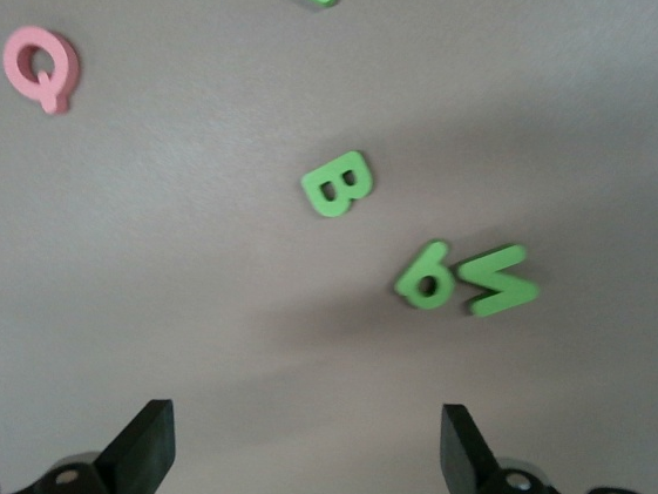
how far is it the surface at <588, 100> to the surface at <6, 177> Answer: 29.4cm
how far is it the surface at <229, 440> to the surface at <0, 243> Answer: 16.8cm
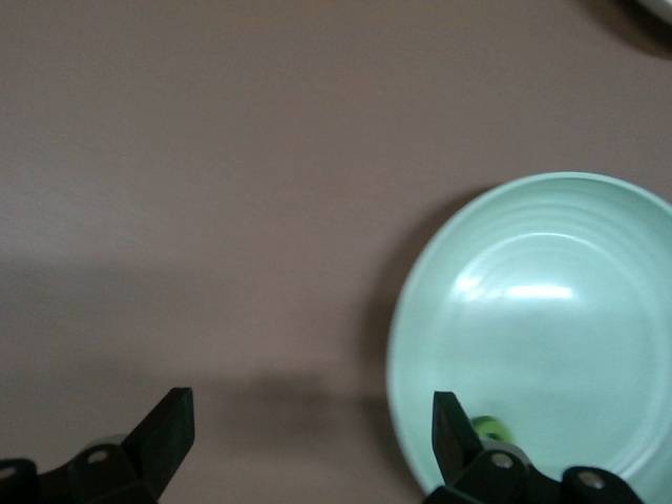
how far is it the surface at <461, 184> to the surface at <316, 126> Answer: 8.8cm
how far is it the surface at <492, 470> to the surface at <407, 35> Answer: 22.5cm
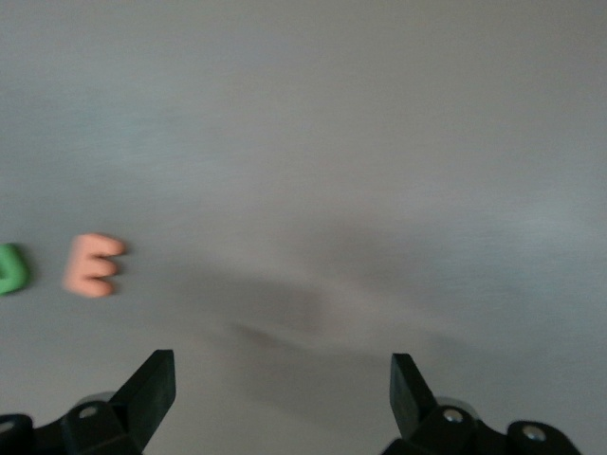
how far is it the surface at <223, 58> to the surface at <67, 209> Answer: 11.8cm
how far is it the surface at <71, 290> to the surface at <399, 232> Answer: 18.4cm
